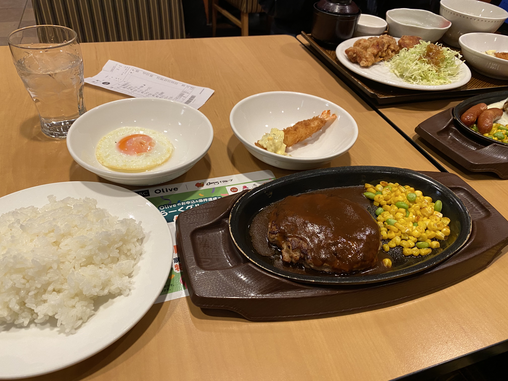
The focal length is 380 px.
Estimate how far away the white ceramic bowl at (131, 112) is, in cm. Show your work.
Opposite edges: (66, 139), (213, 139)
Physical size ≈ 17.2 cm
Size in pixels = 213 − 66 = 147 px
Distance = focal length × physical size / size in pixels = 380 × 17.2 / 147 = 44.5 cm
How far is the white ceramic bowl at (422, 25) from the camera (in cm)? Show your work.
Opposite edges: (386, 16), (450, 25)
Physical size ≈ 14.2 cm
Size in pixels = √((450 − 386)² + (25 − 16)²) = 65 px
Distance = focal length × physical size / size in pixels = 380 × 14.2 / 65 = 83.0 cm
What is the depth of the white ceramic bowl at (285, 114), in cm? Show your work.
Opposite edges: (231, 127), (357, 127)
Physical size ≈ 16.3 cm
Size in pixels = 357 − 231 = 126 px
Distance = focal length × physical size / size in pixels = 380 × 16.3 / 126 = 49.2 cm
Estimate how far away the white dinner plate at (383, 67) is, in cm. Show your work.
Opposite edges: (336, 47), (465, 83)
Physical size ≈ 24.6 cm
Size in pixels = √((465 − 336)² + (83 − 47)²) = 134 px
Distance = focal length × physical size / size in pixels = 380 × 24.6 / 134 = 69.8 cm
